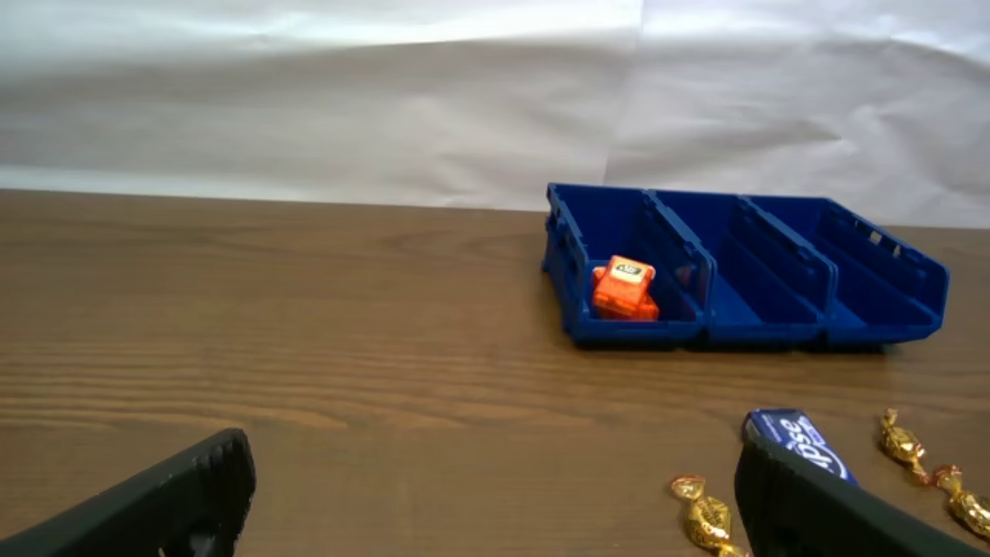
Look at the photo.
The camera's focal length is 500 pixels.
Should the hand be moved left or right to match up with the binned orange pack @ x=621, y=294?
=> Right, judging by the image.
Distance from the jaw tips to the binned orange pack @ x=621, y=294 along the approach axis? Measure in inches.
=> Roughly 11.2 inches.
left or right of the jaws: the blue tray @ x=781, y=276
=> Right, I think.
What's the approach distance from the fingertips to the blue tray @ x=781, y=276? Measure in inches.
=> 13.1 inches or so.
